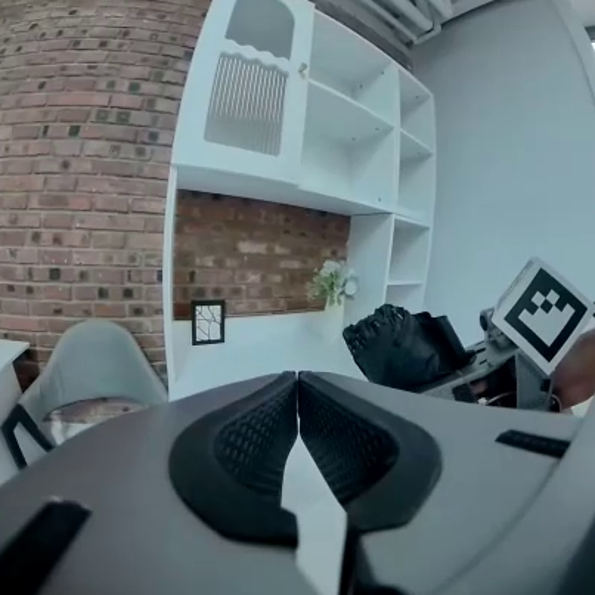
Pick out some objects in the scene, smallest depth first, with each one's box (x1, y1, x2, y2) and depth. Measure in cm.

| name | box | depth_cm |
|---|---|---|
| black photo frame | [190, 300, 226, 345] | 69.1 |
| white desk | [170, 313, 363, 400] | 73.9 |
| white cabinet | [345, 214, 431, 323] | 76.4 |
| white flower vase | [320, 300, 344, 343] | 81.7 |

